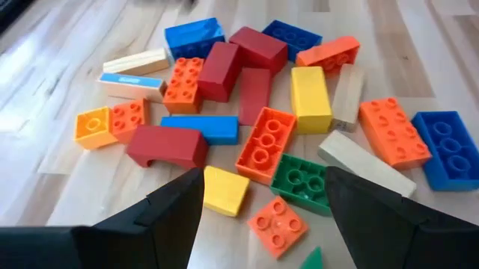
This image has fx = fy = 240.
Operator: If the blue block near <451, 168> started tipping sideways toward the long blue plastic brick near <191, 37>, which side of the blue block near <451, 168>, right or left as the camera sees it, would need a brace?
Robot: left
Operator: Once the picture is rotated 180 degrees, which would have the larger top-origin y pixel value, the long blue plastic brick near <191, 37> or the green block near <298, 179>?
Robot: the long blue plastic brick
Operator: To tow the blue block near <451, 168> closer to the centre of the photo, which side of it should the rope be tied to, left or right?
Robot: left
Operator: Suppose a straight sweep across the picture passes the long blue plastic brick near <191, 37> and then the green block near <298, 179>. Does it end on the left or right side?
Robot: right
